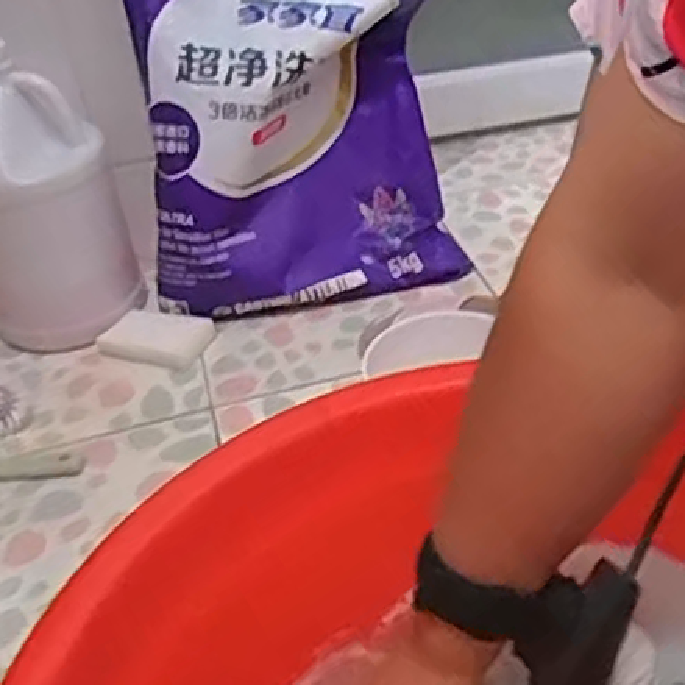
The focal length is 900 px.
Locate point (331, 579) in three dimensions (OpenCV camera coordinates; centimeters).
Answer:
(-0.6, 14.1, 54.8)

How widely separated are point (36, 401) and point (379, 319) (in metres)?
0.349

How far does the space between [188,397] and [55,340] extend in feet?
0.612

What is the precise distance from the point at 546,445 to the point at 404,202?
664mm

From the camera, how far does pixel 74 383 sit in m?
0.932

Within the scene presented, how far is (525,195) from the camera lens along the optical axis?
115.6 centimetres

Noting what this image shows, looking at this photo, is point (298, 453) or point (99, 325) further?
point (99, 325)

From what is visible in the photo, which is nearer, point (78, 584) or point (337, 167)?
point (78, 584)

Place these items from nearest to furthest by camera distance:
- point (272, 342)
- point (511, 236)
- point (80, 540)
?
point (80, 540) → point (272, 342) → point (511, 236)

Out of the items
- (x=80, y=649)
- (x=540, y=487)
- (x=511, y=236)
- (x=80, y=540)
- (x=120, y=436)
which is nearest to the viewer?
(x=540, y=487)

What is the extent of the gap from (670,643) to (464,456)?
0.196 meters

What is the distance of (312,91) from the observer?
92.3 centimetres

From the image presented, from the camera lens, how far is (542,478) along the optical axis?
36.0 cm

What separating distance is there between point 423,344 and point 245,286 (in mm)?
304

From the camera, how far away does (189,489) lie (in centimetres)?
51.3

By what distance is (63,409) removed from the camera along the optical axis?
2.934 ft

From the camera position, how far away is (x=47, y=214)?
880mm

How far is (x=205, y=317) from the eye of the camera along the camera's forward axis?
3.129 feet

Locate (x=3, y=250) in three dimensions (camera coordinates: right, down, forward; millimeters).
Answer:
(-340, -94, 922)

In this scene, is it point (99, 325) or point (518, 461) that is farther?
point (99, 325)

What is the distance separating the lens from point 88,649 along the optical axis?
1.469 feet

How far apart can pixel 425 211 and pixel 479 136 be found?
15.36 inches

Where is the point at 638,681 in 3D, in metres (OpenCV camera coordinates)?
(0.161, 0.183, 0.491)
